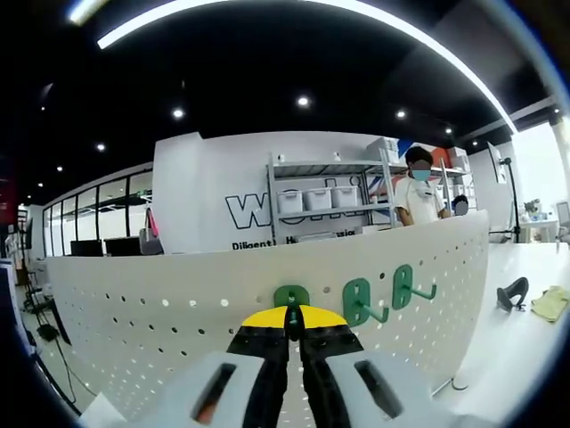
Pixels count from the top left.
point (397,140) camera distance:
304.7 centimeters
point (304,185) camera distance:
265.8 centimeters
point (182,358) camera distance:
11.3 centimeters
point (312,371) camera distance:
4.9 centimeters
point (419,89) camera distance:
184.8 centimeters
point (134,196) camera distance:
266.4 centimeters
